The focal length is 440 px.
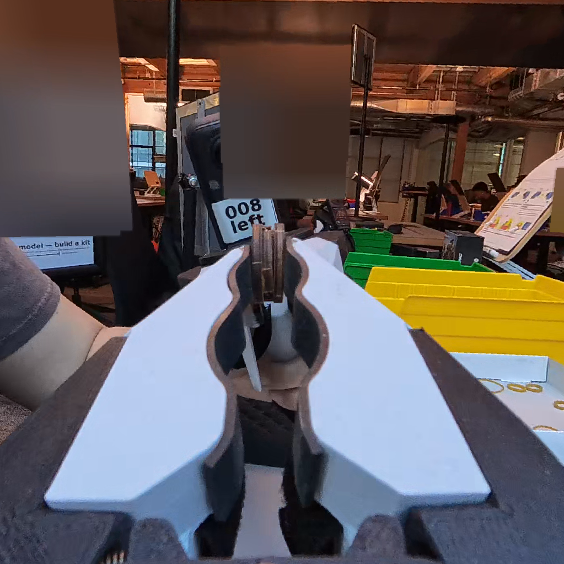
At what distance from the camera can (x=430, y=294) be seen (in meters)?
0.742

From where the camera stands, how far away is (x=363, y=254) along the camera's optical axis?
1.012 m

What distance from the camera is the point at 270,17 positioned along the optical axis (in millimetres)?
4931

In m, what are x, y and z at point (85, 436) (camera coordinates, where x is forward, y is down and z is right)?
(0.072, 0.025, -0.032)

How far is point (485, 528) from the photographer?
0.060m

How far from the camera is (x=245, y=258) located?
0.402ft

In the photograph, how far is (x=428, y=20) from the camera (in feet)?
15.678

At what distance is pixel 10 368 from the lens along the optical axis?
390 mm

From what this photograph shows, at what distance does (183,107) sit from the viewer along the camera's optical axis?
91.1 centimetres

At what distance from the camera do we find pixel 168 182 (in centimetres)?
141.0

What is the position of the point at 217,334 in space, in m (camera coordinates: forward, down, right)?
(0.096, 0.012, -0.014)

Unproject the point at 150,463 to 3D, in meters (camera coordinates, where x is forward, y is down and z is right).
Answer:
(0.068, 0.028, -0.021)

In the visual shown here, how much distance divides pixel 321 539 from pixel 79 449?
9.88 inches
